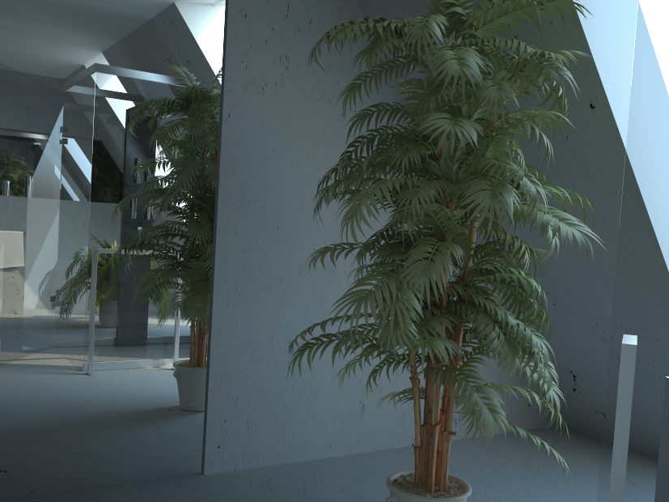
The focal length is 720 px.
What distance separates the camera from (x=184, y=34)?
2.94m

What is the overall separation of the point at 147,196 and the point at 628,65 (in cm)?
191

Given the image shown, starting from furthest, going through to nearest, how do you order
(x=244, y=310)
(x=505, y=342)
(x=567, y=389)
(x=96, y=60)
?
1. (x=567, y=389)
2. (x=244, y=310)
3. (x=96, y=60)
4. (x=505, y=342)

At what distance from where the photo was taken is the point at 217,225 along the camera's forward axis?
305 cm

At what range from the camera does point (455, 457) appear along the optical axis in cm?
352

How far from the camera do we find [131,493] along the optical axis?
2822 millimetres

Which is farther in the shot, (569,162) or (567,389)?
(567,389)

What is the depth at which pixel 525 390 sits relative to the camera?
2.36 m

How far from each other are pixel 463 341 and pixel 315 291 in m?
1.08

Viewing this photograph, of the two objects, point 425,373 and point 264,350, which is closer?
point 425,373

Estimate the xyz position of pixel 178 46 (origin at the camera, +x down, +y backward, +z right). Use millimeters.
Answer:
(-825, -2933, -631)

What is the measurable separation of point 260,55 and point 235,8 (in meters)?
0.21

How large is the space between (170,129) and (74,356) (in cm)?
97

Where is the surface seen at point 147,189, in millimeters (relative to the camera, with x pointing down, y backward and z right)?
(-245, -2899, -750)

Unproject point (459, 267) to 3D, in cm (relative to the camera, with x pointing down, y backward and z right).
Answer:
(5, -232, 40)

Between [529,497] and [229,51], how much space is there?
227cm

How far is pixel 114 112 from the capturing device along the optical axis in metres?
2.81

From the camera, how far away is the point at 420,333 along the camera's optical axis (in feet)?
6.94

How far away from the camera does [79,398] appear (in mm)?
2800

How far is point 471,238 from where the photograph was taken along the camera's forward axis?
7.60 feet

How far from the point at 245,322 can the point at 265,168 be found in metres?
0.68

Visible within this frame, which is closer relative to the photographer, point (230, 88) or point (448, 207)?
point (448, 207)

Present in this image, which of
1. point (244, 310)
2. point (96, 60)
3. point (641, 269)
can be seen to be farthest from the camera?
point (244, 310)
